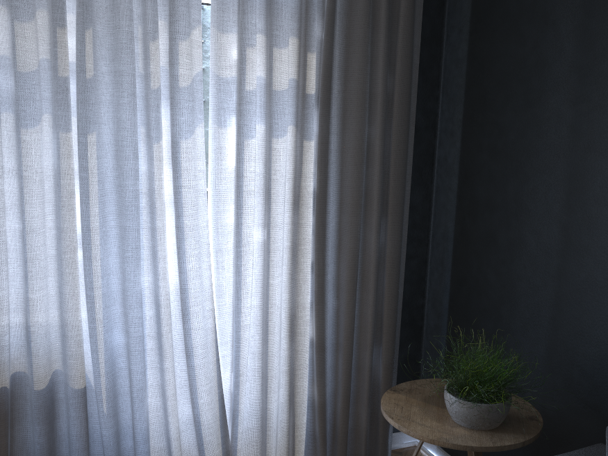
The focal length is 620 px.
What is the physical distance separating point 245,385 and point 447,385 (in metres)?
0.87

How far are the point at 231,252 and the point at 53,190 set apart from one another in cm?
71

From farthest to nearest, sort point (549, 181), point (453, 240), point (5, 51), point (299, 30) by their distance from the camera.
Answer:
point (453, 240) → point (299, 30) → point (549, 181) → point (5, 51)

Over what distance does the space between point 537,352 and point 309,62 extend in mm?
1478

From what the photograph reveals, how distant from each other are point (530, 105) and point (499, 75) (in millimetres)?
244

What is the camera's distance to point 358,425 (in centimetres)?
288

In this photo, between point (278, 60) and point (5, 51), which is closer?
point (5, 51)

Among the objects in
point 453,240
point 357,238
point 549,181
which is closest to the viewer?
point 549,181

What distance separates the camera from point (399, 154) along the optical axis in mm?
2733

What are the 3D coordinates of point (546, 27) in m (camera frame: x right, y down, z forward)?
(0.93, -0.77, 2.36)

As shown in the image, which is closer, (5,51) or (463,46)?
(5,51)

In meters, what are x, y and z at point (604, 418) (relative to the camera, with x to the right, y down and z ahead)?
(1.06, 0.67, 2.12)

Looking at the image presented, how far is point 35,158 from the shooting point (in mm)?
2192

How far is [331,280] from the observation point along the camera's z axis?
274 cm

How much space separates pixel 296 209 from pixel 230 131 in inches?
16.7

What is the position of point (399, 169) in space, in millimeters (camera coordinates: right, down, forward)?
(424, -261, 2742)

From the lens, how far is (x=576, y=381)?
2238 millimetres

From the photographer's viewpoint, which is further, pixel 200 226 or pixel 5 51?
pixel 200 226

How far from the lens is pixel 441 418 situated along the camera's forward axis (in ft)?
7.19

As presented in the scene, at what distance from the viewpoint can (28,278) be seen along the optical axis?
2.23m

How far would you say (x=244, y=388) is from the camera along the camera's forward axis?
8.55ft

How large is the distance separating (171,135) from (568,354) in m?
1.70

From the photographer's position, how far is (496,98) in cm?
264
